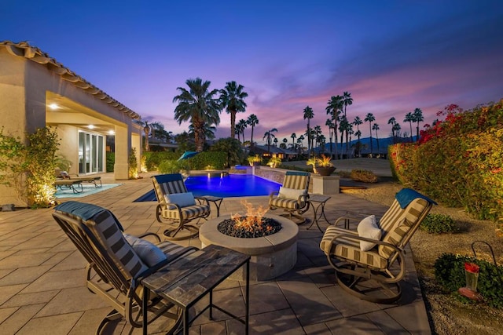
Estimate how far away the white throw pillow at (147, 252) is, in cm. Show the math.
Edge pixels: (124, 233), (152, 266)
Actual size: about 38.4 cm
Apparent size = sqrt((152 - 124)^2 + (266 - 233)^2) = 43 px
Focal length: about 200 px
Depth = focal length * actual size / apparent size = 200 * 38.4 / 43 = 178.6 cm
